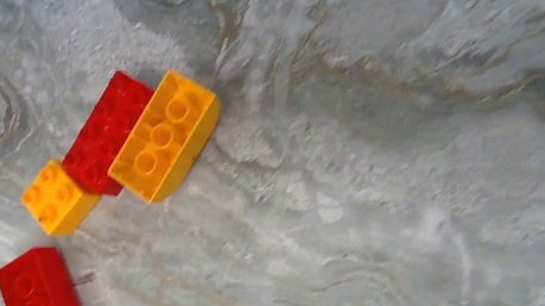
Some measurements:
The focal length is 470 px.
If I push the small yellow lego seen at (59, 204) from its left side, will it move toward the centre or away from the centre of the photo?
toward the centre
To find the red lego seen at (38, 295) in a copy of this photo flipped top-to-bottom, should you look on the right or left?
left
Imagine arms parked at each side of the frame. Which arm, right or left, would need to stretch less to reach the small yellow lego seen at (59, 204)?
left
